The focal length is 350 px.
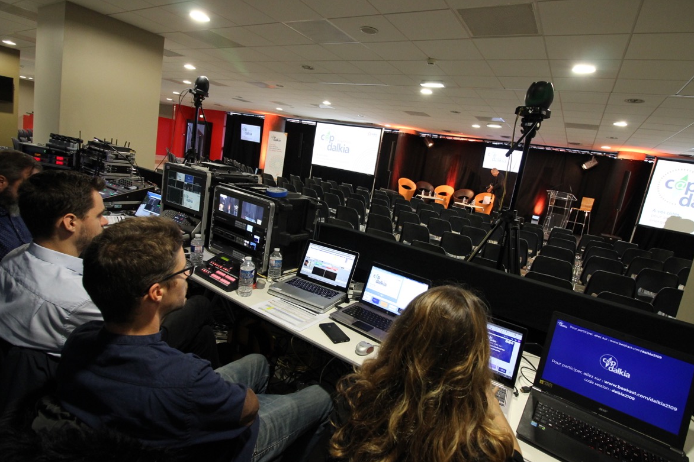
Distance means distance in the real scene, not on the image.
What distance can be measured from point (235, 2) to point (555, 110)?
5045mm

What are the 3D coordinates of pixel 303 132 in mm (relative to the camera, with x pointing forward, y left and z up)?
(15479, 1911, 4371)

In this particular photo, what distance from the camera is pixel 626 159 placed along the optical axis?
1019 cm

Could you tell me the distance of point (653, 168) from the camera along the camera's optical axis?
359 inches

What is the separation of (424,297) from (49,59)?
5.82 m

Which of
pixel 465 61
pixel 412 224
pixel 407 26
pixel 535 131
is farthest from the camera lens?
pixel 412 224

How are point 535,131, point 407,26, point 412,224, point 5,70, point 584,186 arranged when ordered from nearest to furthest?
1. point 535,131
2. point 407,26
3. point 412,224
4. point 5,70
5. point 584,186

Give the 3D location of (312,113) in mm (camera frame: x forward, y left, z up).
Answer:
(12238, 1180, 4126)

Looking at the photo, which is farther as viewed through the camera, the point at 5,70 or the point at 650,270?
the point at 5,70

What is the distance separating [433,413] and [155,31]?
19.7 feet

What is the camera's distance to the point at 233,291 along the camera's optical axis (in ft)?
7.39

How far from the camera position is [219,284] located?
2.27 m

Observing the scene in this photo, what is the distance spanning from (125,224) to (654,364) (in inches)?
79.0

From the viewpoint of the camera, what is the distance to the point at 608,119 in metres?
5.86

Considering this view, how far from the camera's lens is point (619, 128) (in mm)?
6534

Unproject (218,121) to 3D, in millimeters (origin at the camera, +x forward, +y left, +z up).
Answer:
(17858, 6521, 5580)

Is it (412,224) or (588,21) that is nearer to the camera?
(588,21)

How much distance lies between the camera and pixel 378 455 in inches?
34.8

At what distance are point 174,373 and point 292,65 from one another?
5.76 metres

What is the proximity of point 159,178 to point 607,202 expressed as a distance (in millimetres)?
12552

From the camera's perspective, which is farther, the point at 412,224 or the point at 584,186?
the point at 584,186

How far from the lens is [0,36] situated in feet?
23.5

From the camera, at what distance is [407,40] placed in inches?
145
